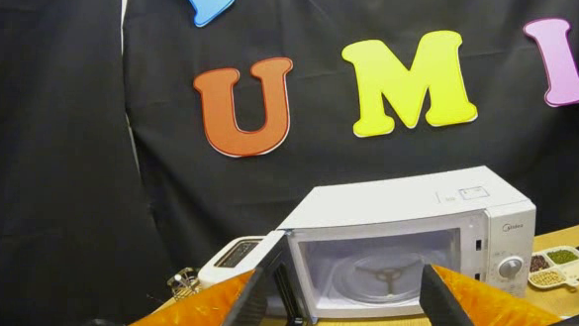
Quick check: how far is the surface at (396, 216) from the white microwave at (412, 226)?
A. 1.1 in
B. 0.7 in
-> A
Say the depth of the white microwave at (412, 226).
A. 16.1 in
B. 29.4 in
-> A
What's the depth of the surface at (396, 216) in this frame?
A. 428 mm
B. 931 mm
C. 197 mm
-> A
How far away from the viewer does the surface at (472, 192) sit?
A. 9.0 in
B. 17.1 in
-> B
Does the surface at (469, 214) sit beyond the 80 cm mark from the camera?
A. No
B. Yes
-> A
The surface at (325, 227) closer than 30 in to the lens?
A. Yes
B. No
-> A
